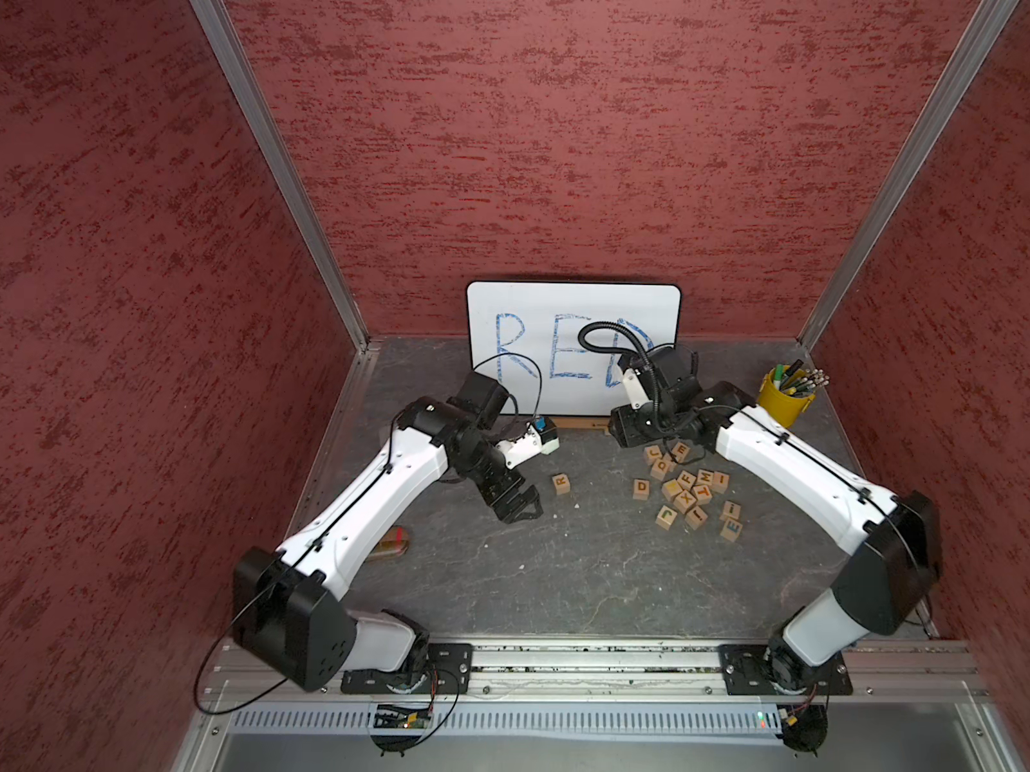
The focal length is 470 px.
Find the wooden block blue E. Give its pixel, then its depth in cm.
(730, 529), 88.6 cm
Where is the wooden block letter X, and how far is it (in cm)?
(683, 502), 91.5 cm
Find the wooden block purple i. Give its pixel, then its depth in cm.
(696, 516), 90.1 cm
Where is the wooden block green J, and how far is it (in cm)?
(666, 514), 90.0 cm
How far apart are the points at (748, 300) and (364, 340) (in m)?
1.006
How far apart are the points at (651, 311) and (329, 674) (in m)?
0.742
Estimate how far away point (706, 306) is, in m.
1.191
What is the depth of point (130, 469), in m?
0.603
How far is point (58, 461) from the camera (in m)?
0.519
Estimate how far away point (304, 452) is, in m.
1.017
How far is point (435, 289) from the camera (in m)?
1.148
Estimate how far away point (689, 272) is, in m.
1.101
